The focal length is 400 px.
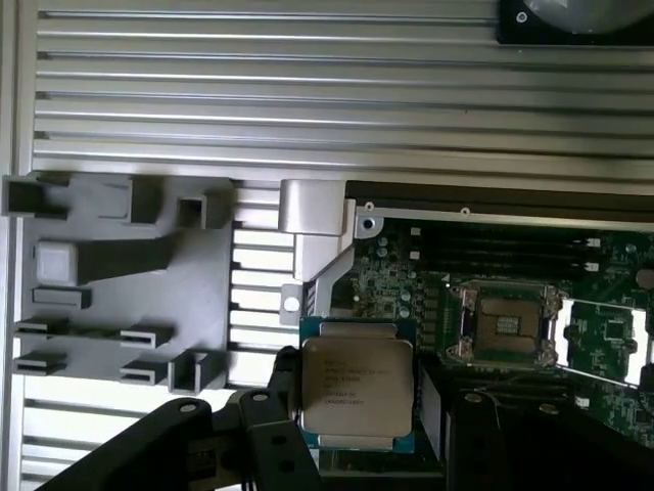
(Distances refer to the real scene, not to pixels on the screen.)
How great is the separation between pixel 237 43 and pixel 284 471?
0.40 metres

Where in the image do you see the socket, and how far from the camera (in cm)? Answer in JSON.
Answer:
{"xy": [505, 327], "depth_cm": 35.1}

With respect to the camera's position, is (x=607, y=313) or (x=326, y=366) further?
(x=607, y=313)

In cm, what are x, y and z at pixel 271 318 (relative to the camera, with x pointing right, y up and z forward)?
(-5.3, -6.6, 38.6)

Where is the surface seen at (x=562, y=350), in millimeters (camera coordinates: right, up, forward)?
(204, -87, 345)

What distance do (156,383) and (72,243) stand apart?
0.17 m

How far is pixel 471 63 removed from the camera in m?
0.37

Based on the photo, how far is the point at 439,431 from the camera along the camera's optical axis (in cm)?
11.0

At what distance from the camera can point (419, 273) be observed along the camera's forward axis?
360mm

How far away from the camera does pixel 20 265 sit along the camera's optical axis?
40.5 cm

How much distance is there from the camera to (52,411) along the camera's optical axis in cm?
41.0

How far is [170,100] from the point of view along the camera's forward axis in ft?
1.27

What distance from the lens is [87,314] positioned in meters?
0.40

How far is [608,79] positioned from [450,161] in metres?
0.16

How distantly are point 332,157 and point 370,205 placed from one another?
17.9 centimetres

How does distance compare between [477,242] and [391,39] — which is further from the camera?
[391,39]

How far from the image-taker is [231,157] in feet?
1.26

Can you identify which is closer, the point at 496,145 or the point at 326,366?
the point at 326,366

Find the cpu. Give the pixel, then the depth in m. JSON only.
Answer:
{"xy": [356, 383], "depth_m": 0.139}
